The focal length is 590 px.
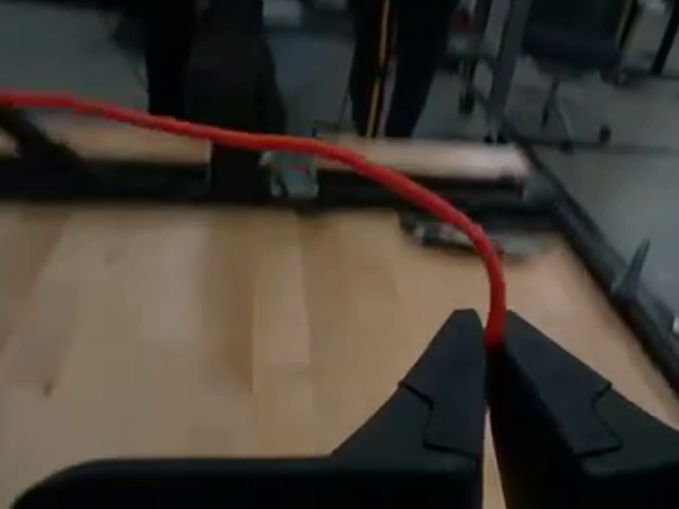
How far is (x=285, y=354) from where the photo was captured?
0.479 m

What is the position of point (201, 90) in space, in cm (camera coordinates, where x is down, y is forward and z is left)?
(-15.3, 57.1, 12.5)

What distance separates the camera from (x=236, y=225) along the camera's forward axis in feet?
2.047

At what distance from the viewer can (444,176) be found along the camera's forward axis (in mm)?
733

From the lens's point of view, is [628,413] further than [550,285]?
No

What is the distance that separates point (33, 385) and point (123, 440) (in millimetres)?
82

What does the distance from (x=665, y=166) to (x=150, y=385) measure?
121.17 inches

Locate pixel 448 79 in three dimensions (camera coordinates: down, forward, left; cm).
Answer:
(-103.1, 340.5, -64.3)

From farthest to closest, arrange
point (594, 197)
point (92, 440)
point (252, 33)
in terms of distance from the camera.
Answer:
point (594, 197)
point (252, 33)
point (92, 440)

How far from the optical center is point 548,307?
555 millimetres

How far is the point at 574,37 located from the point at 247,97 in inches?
106.93

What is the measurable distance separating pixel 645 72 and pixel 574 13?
1.371 m

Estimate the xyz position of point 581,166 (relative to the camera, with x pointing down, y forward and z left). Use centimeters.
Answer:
(-42.6, 274.2, -117.9)

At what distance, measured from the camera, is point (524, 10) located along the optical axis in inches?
97.89

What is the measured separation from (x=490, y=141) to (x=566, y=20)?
29.18 inches

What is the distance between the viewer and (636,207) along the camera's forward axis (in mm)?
2463

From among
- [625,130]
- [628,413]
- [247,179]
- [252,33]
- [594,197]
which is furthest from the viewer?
[625,130]

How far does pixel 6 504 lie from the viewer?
369 mm

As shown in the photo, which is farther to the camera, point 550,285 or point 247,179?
point 247,179

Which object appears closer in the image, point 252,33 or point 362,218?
point 252,33

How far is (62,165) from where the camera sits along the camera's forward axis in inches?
24.60

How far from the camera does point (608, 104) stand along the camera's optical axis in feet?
11.582

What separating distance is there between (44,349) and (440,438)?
46.7 cm
